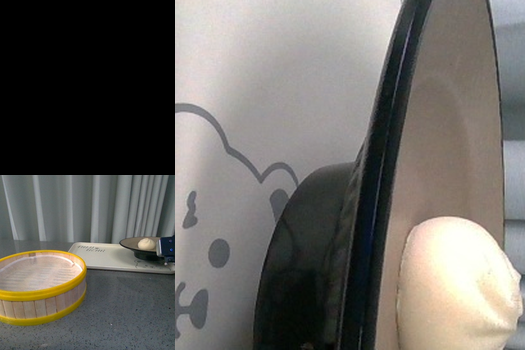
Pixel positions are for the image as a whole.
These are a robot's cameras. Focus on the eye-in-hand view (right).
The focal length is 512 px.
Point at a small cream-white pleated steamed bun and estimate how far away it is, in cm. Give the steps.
Pixel: (456, 298)
Opposite edges: (397, 299), (521, 299)
Size in the image = 521 - 397 = 124 px
True size: about 3.9 cm
Distance = focal length * true size / size in the image = 512 * 3.9 / 124 = 16.1 cm
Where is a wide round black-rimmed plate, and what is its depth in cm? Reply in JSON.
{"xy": [385, 163], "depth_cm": 7.7}
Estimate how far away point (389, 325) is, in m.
0.170
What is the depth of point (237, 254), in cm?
16.5
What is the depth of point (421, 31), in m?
0.088
